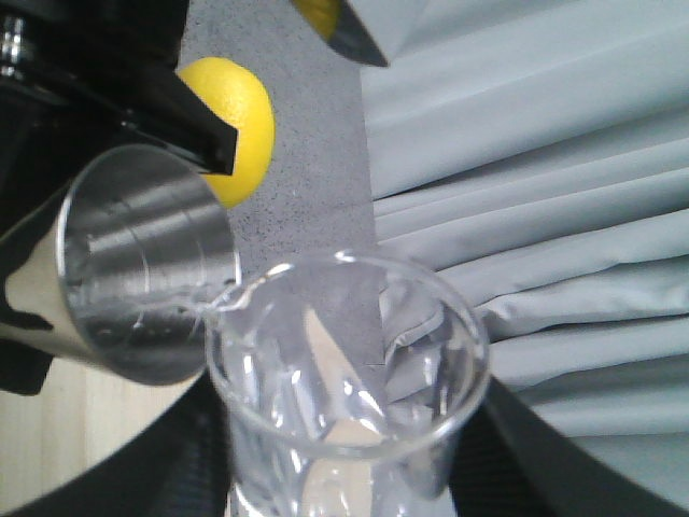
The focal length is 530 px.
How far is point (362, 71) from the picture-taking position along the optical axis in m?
0.72

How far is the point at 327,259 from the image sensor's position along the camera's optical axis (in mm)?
108

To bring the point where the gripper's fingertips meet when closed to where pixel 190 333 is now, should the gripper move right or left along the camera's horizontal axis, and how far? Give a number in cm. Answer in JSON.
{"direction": "left", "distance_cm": 3.5}

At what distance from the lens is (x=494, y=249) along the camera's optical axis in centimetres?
59.4

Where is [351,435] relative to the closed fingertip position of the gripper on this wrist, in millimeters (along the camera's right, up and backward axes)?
(0, -13, -9)

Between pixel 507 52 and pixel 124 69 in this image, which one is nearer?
pixel 124 69

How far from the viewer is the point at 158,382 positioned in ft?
0.32

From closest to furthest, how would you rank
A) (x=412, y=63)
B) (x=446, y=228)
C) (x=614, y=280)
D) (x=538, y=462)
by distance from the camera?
(x=538, y=462) < (x=614, y=280) < (x=446, y=228) < (x=412, y=63)

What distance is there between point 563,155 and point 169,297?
0.57 m

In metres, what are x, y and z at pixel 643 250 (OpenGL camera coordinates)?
(0.280, -0.003, -0.505)

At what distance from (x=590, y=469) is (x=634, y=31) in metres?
0.66

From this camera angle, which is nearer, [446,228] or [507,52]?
[446,228]

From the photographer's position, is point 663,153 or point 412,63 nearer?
point 663,153

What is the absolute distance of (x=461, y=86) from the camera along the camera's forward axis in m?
0.66

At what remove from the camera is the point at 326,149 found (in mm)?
565

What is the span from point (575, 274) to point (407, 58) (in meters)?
0.36

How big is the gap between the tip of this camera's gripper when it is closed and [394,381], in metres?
0.01

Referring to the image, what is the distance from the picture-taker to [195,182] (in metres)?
0.12

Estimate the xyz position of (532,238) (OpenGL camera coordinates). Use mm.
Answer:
(200, 9, -576)

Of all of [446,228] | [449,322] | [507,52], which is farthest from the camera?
[507,52]

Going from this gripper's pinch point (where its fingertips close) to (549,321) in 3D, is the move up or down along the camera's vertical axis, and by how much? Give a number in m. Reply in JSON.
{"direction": "down", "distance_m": 0.043}

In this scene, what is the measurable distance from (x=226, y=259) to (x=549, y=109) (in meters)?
0.55

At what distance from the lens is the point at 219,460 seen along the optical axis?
91 mm

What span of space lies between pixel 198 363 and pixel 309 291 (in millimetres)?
26

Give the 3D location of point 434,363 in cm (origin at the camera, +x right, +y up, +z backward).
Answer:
(1.8, -2.5, -11.3)

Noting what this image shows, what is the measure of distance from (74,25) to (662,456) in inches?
23.00

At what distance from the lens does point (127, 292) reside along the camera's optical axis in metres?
0.12
